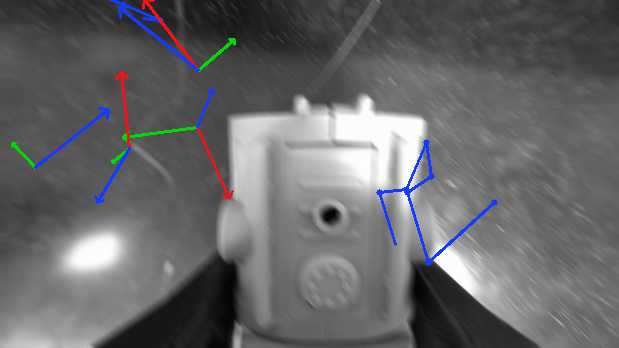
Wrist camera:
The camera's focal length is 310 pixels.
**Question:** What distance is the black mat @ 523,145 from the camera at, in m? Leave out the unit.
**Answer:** 0.147

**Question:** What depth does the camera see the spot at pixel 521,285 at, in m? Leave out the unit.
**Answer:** 0.152

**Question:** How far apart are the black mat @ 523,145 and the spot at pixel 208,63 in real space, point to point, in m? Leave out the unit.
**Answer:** 0.151

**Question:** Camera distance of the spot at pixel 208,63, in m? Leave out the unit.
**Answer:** 0.140

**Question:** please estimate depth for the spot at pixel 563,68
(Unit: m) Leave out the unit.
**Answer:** 0.144

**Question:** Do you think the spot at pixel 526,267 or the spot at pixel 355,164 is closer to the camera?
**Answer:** spot at pixel 355,164

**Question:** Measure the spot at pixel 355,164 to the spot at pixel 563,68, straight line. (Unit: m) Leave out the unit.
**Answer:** 0.141

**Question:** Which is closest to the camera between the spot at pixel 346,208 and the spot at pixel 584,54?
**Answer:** spot at pixel 346,208

